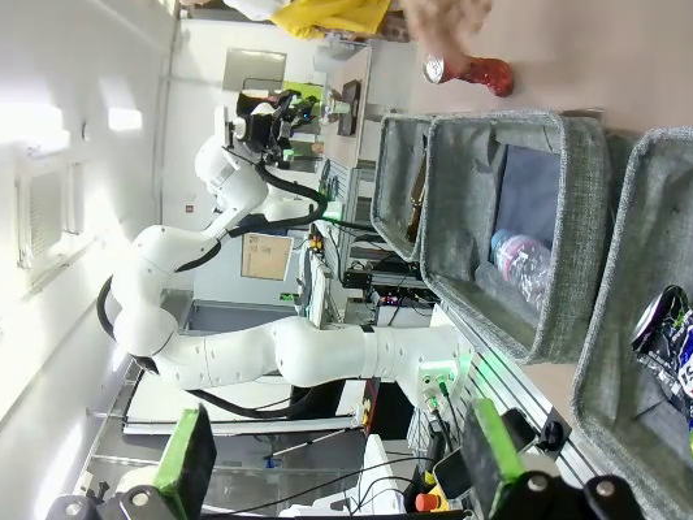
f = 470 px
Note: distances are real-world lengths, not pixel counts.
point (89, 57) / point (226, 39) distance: 2.75 metres
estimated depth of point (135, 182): 4.52 metres
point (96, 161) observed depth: 3.49 metres
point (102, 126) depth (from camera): 3.52 metres
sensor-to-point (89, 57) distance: 3.05 metres
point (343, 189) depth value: 2.46 metres
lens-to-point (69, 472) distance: 2.80 metres
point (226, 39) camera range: 5.46 metres
